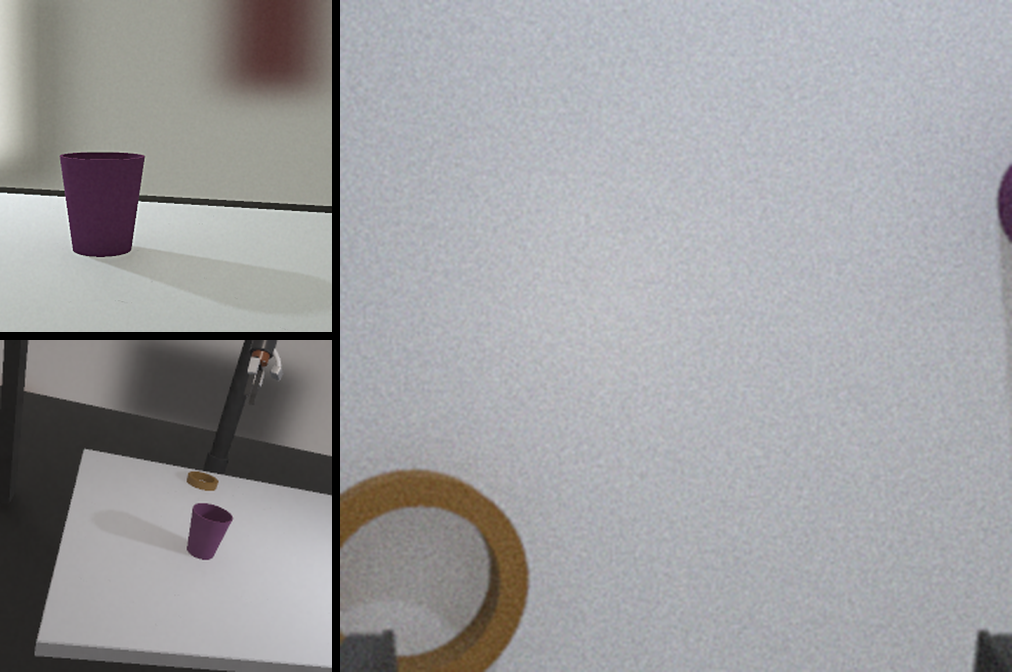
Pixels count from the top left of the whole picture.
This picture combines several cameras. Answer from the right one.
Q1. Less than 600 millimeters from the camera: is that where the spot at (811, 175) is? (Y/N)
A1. Y.

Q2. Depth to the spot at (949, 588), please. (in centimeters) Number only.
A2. 50

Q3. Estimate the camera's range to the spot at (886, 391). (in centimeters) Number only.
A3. 48

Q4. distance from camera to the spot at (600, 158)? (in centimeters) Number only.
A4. 40

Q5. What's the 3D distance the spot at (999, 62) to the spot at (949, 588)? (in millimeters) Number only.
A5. 332

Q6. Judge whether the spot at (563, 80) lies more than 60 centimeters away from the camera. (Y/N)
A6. N.

